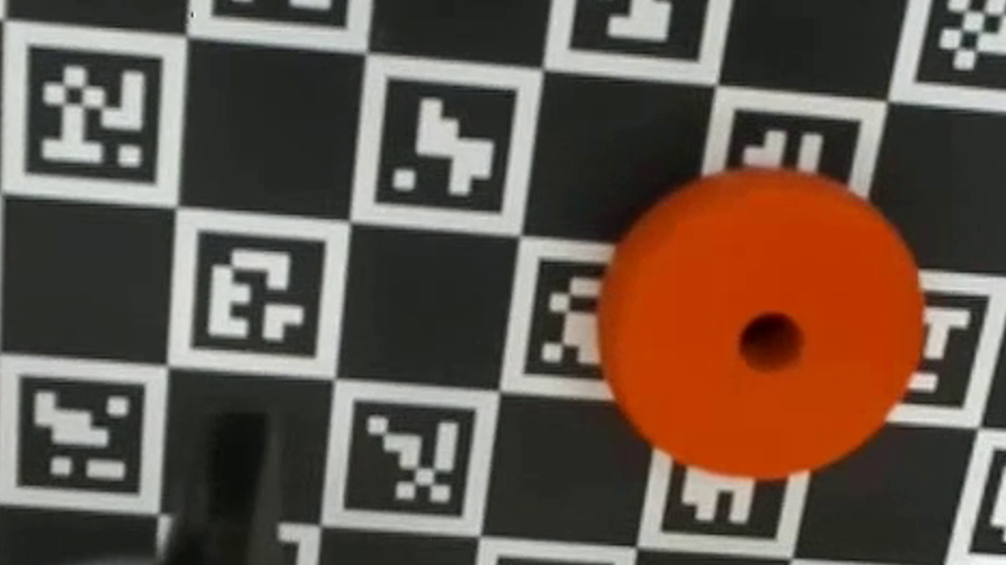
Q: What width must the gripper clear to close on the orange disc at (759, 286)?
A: ~4 cm.
